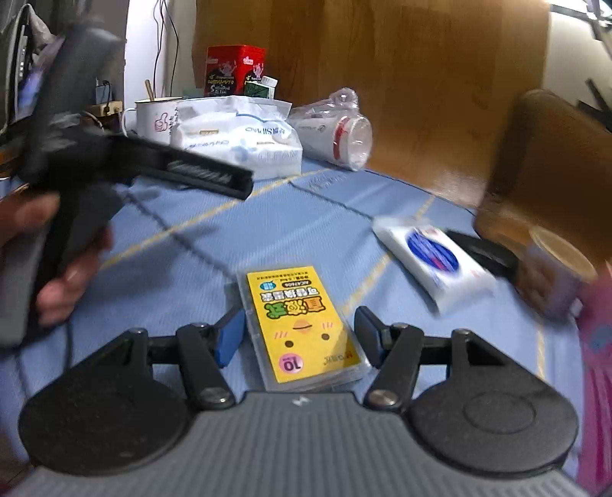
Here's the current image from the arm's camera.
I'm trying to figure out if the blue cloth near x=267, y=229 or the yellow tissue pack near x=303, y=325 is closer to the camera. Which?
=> The yellow tissue pack.
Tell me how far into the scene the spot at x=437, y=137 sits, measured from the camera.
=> Approx. 42.0 cm.
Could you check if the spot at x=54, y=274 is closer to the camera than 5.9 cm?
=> Nope.
